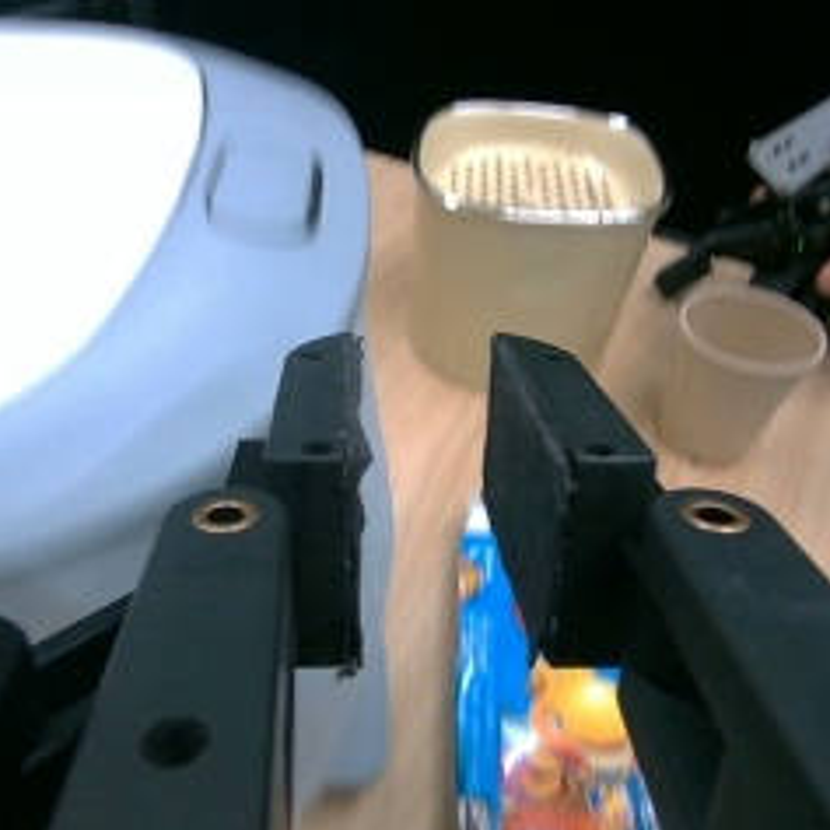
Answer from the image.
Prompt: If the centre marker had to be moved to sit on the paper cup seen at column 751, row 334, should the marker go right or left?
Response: Right.

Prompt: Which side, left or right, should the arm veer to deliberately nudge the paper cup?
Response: Right.

